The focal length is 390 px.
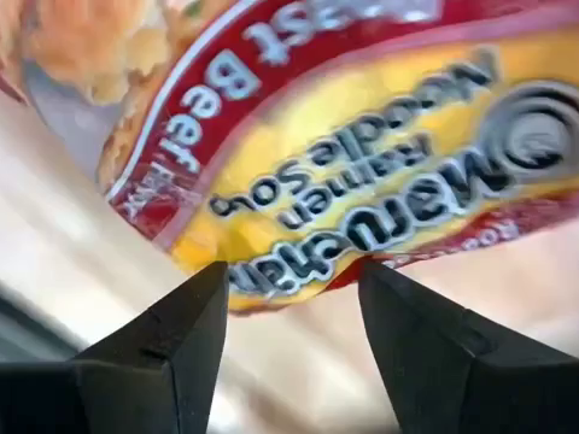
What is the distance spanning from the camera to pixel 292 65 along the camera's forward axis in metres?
0.075

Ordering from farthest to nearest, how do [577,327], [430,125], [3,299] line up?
[3,299]
[577,327]
[430,125]

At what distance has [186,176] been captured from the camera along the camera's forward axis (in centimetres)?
9.0

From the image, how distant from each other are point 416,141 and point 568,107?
0.090ft

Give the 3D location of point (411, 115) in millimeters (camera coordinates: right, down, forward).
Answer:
(24, -20, 78)

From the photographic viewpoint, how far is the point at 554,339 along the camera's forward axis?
0.152m

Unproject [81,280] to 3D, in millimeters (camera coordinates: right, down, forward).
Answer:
(-88, 27, 161)

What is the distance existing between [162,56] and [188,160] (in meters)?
0.022

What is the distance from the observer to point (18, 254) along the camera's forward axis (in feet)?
0.512

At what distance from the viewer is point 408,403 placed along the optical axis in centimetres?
8.3

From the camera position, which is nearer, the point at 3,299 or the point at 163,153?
the point at 163,153

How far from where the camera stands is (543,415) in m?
0.050

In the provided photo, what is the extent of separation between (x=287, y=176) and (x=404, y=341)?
0.043m

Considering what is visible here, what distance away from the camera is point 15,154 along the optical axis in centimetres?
12.9

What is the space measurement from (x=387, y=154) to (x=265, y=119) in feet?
0.086

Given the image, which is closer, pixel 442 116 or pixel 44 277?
pixel 442 116

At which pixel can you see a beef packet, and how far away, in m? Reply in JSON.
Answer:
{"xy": [366, 133], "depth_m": 0.081}

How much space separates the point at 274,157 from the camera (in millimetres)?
85
